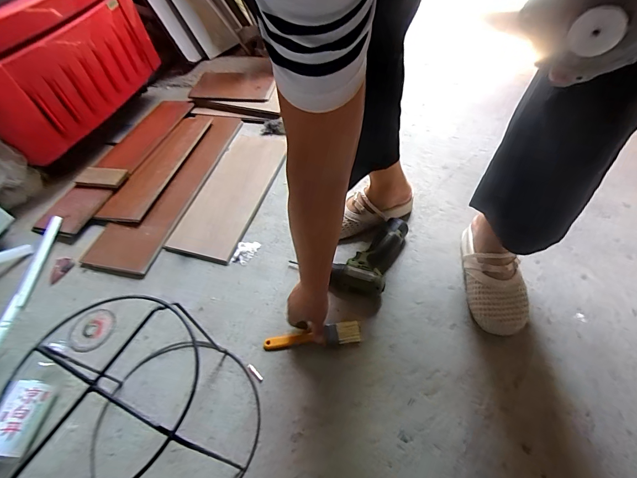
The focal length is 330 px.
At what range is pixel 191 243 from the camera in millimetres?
794

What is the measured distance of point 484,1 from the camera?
4.665ft

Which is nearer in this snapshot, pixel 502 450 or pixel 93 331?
pixel 502 450

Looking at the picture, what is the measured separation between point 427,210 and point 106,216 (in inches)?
31.42

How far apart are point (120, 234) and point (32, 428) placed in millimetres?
411

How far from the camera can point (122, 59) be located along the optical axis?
3.267 ft

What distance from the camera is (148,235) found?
2.620ft

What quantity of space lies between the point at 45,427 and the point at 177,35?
1239 millimetres

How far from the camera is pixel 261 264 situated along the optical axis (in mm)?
755

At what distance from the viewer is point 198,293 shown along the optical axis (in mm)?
704

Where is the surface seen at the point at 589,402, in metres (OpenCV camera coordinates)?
(0.438, 0.263, 0.544)

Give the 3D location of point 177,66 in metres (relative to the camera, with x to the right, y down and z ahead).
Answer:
(-0.567, -0.696, 1.330)

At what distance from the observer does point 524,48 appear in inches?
55.35

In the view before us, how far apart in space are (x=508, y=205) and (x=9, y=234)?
3.575 ft

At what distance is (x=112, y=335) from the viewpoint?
666 millimetres

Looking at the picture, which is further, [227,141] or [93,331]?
[227,141]

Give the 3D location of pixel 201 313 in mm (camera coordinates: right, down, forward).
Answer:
(-237, 151, 678)

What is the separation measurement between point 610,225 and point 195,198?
0.990m

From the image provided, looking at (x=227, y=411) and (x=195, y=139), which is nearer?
(x=227, y=411)

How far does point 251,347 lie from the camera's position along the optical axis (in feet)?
2.088

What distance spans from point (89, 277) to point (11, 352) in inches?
7.38

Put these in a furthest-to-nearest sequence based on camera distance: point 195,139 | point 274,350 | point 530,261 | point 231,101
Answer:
1. point 231,101
2. point 195,139
3. point 530,261
4. point 274,350

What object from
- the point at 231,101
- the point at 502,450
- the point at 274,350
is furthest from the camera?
the point at 231,101
